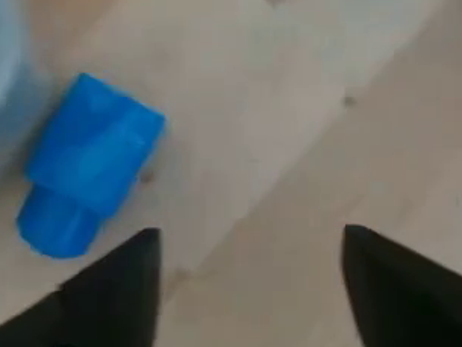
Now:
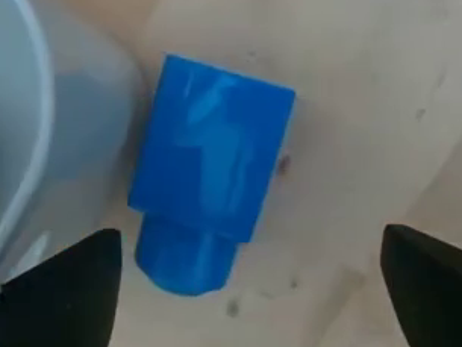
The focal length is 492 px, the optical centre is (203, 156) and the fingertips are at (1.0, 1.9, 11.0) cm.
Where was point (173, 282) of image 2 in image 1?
[45, 241]
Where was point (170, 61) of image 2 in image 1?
[82, 77]
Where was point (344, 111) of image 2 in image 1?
[199, 146]
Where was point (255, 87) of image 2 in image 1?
[139, 108]
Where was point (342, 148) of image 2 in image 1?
[192, 173]
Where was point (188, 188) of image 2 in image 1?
[75, 169]
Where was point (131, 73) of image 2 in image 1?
[49, 82]
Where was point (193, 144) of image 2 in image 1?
[87, 137]
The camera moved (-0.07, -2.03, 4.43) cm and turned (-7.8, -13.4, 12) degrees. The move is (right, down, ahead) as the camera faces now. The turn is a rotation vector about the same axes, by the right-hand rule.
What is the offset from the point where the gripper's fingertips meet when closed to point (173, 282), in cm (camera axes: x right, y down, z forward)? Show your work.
Same point in image 1: (45, 241)
Lens distortion: small
Corrected for the turn = (45, 241) rotated by (7.8, 13.4, -12) degrees = (179, 189)
Shift in y = 189 − 282 = -93 px
Pixels from centre = 189 − 156 = 33 px
Depth = (focal length × move down − pixels from centre × move ahead) ÷ shift = (492 × (-2.03) − 33 × 4.43) ÷ (-93) = (-998.76 − 146.19) ÷ (-93) = -1144.95 ÷ (-93) = 12.3 cm
Right of the camera = (x − centre x) × depth ÷ focal length = (173 − 203) × 12.3 ÷ 492 = -0.8 cm
Down from the camera = (y − centre y) × depth ÷ focal length = (282 − 156) × 12.3 ÷ 492 = 3.2 cm
Offset = (right, down, depth) − fingertips = (-0.8, 3.2, 12.3) − (1.0, 1.9, 11.0) = (-1.8, 1.3, 1.3) cm
Between the fingers? maybe
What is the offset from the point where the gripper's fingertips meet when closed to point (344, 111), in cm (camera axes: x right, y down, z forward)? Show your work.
Same point in image 1: (199, 146)
Lens distortion: small
Corrected for the turn = (199, 146) rotated by (7.8, 13.4, -12) degrees = (307, 66)
Shift in y = 66 − 111 = -45 px
Pixels from centre = 66 − 156 = -90 px
Depth = (focal length × move down − pixels from centre × move ahead) ÷ shift = (492 × (-2.03) − (-90) × 4.43) ÷ (-45) = (-998.76 − (-398.7)) ÷ (-45) = -600.06 ÷ (-45) = 13.3 cm
Right of the camera = (x − centre x) × depth ÷ focal length = (344 − 203) × 13.3 ÷ 492 = 3.8 cm
Down from the camera = (y − centre y) × depth ÷ focal length = (111 − 156) × 13.3 ÷ 492 = -1.2 cm
Offset = (right, down, depth) − fingertips = (3.8, -1.2, 13.3) − (1.0, 1.9, 11.0) = (2.8, -3.1, 2.3) cm
Between the fingers? no
